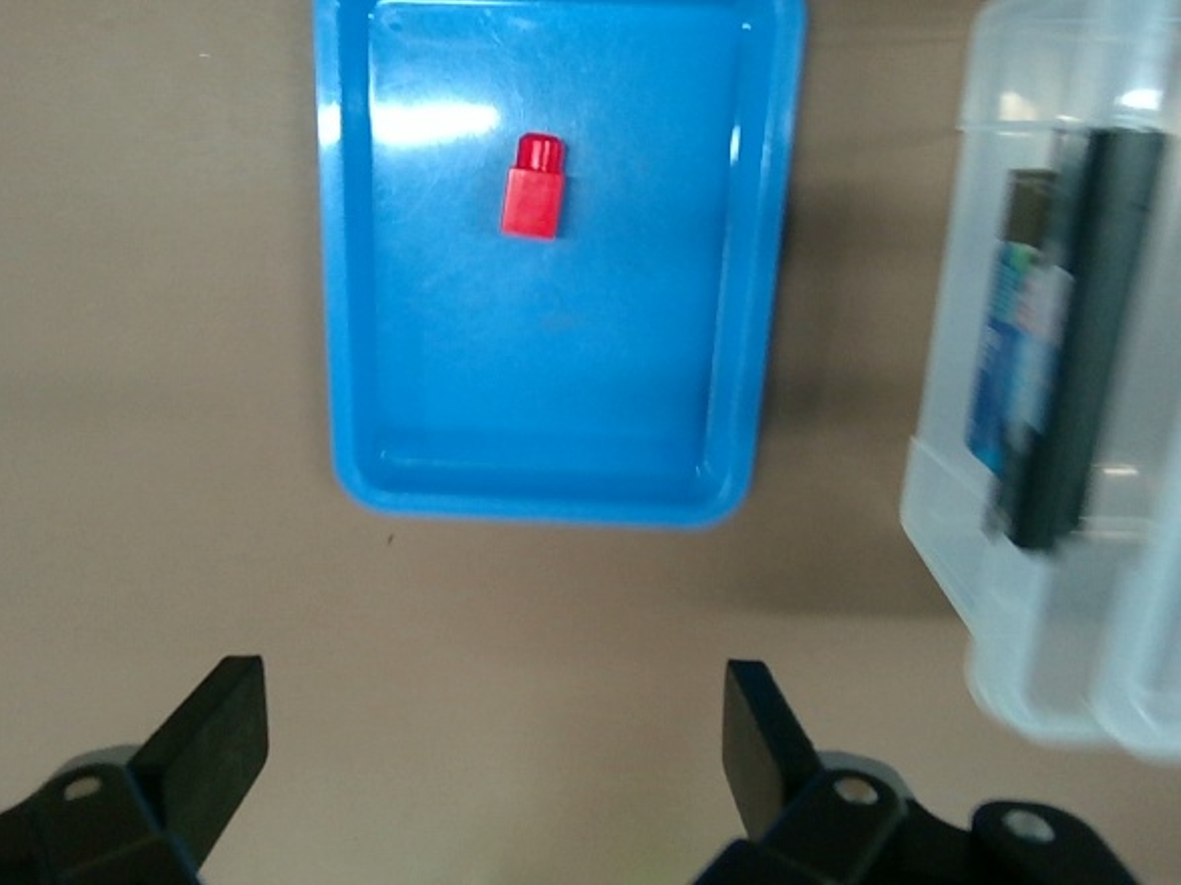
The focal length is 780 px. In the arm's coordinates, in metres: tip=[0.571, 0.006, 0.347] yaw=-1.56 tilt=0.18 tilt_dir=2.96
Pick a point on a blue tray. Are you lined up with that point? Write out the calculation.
Blue tray: pixel (570, 377)
Going straight down, the gripper lands at: (544, 366)
Gap right in the image ≈ 0.016 m
Gap up in the image ≈ -0.006 m
Image right, in the arm's axes = (cos(yaw), sin(yaw)) = (cos(-1.56), sin(-1.56)) = (0.011, -1.000)
Image up, in the arm's axes = (-sin(yaw), cos(yaw)) = (1.000, 0.011)
Move = gap right × image right + gap up × image up = 0.016 × (0.011, -1.000) + (-0.006) × (1.000, 0.011) = (-0.006, -0.016) m
Target = tip + move = (0.571, 0.006) + (-0.006, -0.016) = (0.565, -0.010) m
Length of the move = √((-0.006)² + (-0.016)²) = 0.017 m
Lined up (within 0.02 m)? 0.017 < 0.02, so yes
